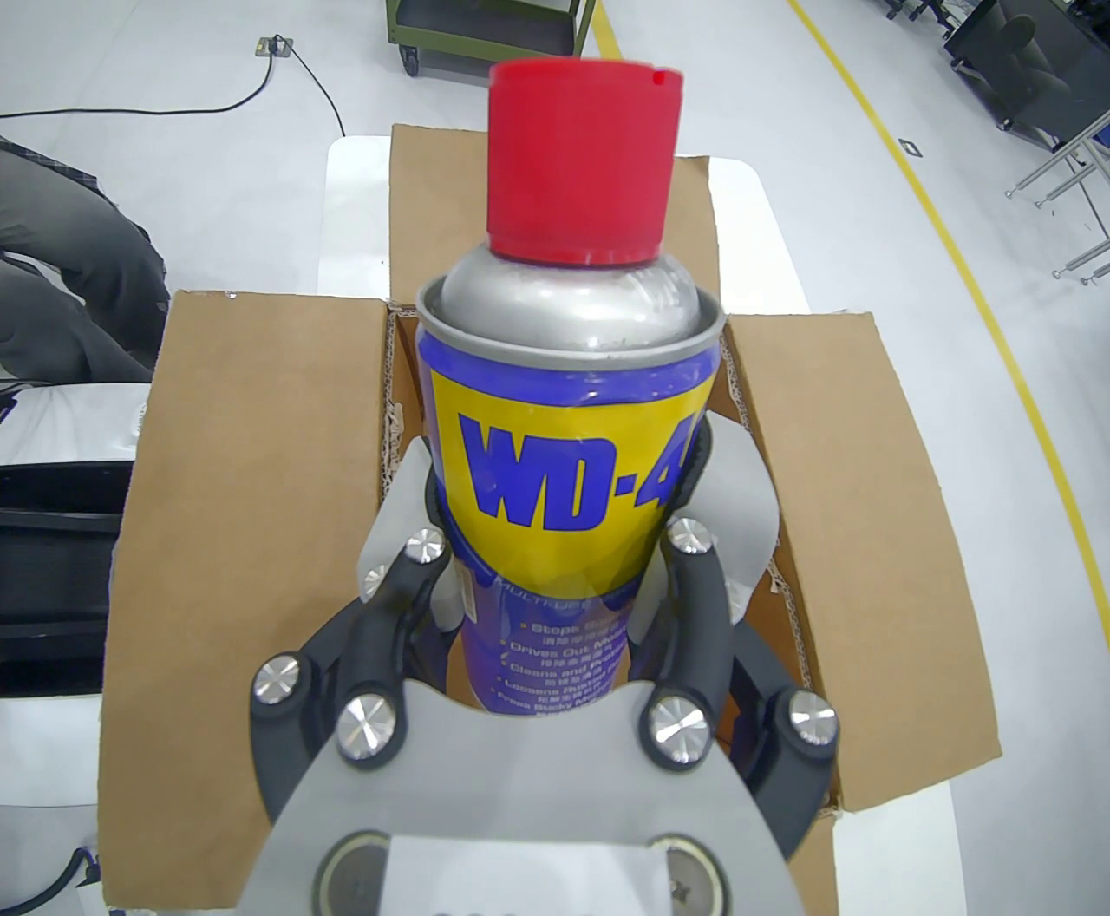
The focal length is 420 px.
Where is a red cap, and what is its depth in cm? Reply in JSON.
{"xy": [584, 138], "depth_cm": 6.2}
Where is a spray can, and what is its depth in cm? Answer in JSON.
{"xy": [568, 348], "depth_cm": 6.9}
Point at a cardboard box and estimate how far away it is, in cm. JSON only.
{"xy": [283, 411], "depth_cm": 22.2}
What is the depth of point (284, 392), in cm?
22.5
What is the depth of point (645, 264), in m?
0.08
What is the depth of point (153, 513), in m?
0.19
